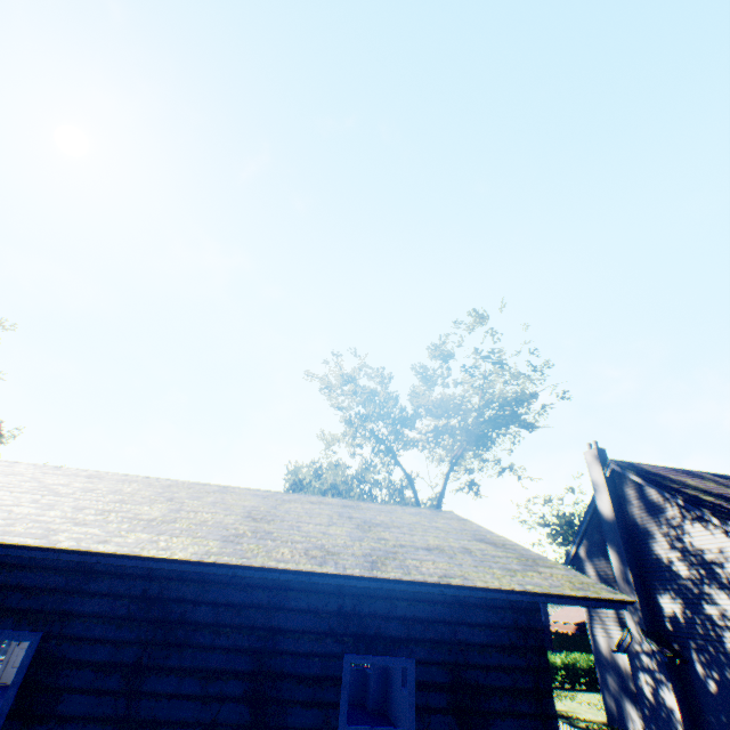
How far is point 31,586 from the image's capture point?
16.4 feet

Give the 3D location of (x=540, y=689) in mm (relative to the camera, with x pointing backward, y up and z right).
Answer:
(-5328, -4737, 2556)

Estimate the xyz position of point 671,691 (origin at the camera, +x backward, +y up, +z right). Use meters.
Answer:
(-14.32, -12.82, 12.02)

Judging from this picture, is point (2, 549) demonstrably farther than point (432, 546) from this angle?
No

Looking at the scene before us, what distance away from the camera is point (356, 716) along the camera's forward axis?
38.8ft

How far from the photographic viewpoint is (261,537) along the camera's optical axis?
5.66 m

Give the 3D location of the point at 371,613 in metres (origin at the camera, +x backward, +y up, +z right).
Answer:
(-5.48, -3.72, 0.09)

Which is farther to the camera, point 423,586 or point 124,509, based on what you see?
point 124,509

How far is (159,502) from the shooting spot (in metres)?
7.29

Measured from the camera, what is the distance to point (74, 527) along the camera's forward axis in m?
4.98

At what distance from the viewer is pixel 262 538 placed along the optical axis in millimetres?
5605

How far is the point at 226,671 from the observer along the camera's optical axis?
4.87 m

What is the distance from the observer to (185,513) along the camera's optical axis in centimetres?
661

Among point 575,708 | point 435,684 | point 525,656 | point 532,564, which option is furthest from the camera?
point 575,708

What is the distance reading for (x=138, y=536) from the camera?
4.94 metres

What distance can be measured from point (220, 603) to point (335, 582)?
1974 millimetres

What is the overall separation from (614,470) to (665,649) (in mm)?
7544

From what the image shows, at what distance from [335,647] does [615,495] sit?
19.2 meters

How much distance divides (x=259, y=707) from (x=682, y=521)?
18.4 meters

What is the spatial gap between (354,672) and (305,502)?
359 inches

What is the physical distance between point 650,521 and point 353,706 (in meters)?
15.0

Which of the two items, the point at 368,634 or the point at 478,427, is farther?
the point at 478,427

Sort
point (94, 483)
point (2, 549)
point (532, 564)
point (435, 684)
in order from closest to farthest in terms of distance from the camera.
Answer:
point (2, 549)
point (435, 684)
point (532, 564)
point (94, 483)
